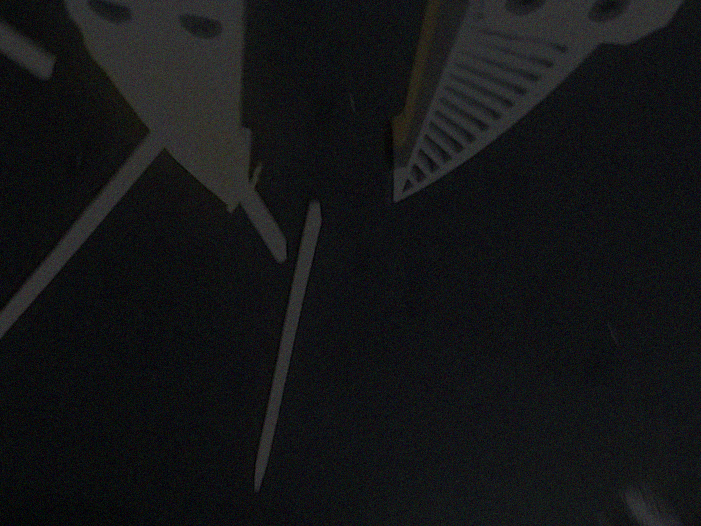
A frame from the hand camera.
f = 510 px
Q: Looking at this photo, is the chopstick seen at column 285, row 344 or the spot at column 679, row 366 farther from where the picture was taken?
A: The spot at column 679, row 366
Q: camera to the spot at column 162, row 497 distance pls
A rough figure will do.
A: 33 cm
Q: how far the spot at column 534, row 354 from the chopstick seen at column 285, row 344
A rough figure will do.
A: 15 cm
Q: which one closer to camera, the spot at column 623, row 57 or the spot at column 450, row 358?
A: The spot at column 623, row 57
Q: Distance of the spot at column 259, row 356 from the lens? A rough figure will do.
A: 28 cm
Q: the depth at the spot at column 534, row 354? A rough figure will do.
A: 31 cm
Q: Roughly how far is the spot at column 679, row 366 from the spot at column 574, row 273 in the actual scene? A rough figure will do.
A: 13 cm
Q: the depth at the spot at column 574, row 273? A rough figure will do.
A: 28 cm
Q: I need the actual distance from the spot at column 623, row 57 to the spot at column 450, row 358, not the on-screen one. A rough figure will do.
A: 18 cm
